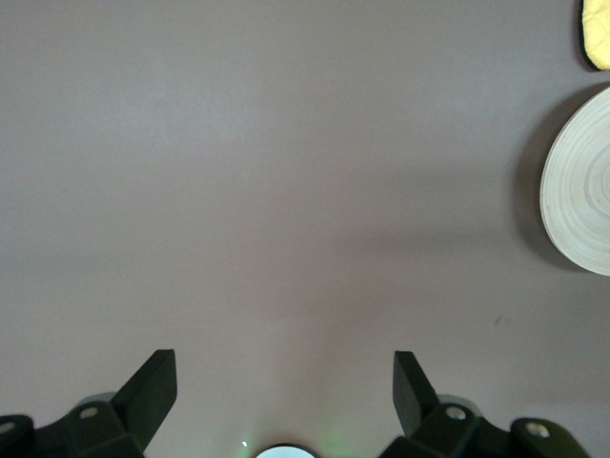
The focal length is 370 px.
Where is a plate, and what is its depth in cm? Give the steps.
Position in the image: (575, 186)
Edges: (575, 114), (575, 262)
Size in pixels = 262 - 114 = 148 px
Actual size ≈ 23.1 cm
Distance from the camera = focal length * actual size / size in pixels = 370 * 23.1 / 148 = 57.8 cm
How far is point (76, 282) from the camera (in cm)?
62.4
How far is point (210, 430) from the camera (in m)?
0.70
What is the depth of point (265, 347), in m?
0.65
